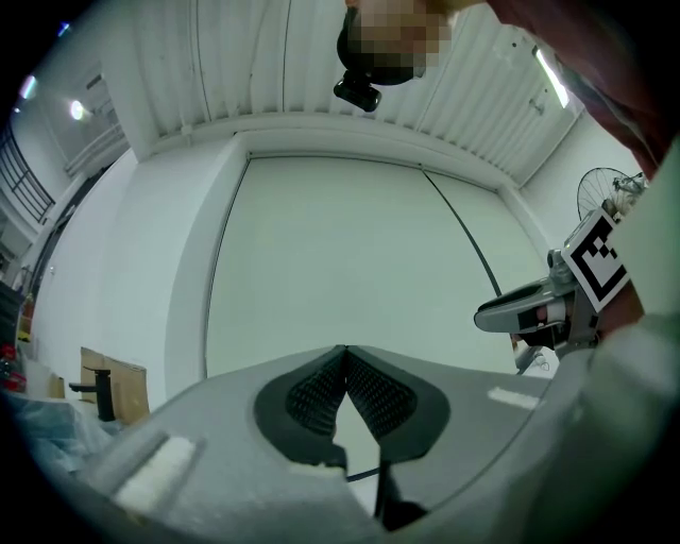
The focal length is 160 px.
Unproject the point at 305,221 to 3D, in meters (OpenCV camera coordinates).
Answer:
(-0.206, -0.273, 0.877)

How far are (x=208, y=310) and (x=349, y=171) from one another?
135.8 centimetres

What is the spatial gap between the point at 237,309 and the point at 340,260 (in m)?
0.52

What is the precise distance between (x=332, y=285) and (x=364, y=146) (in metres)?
1.47

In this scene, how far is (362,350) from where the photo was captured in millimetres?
99

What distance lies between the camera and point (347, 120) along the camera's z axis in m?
1.23

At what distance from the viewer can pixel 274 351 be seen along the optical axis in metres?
0.56

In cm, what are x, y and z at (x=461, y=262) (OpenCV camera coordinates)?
(82.0, -4.5, 94.9)

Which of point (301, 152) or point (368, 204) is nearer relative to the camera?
point (368, 204)

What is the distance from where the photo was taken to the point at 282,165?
1.14m

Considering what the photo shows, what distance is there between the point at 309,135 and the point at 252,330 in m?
1.58

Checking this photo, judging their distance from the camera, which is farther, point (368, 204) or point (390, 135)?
point (390, 135)

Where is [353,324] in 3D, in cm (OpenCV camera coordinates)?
(4.8, 23.3, 65.5)

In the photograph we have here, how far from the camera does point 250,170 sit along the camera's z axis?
1057 mm

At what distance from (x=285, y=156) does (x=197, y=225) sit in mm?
1067

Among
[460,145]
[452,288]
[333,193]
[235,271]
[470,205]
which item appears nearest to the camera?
[235,271]

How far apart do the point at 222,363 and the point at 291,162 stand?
57.64 inches

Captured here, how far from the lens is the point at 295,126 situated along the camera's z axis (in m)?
1.13

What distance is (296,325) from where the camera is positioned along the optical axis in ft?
2.02

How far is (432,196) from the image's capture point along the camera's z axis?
129.9cm

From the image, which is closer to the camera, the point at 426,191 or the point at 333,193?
the point at 333,193

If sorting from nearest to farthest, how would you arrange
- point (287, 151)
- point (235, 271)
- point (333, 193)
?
point (235, 271) < point (333, 193) < point (287, 151)

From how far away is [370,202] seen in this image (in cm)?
105.7
